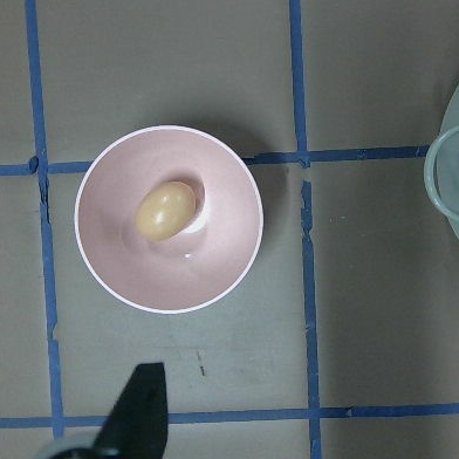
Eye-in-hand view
For my lab report, what is the width of the egg?
57 mm
The egg — depth?
454 mm
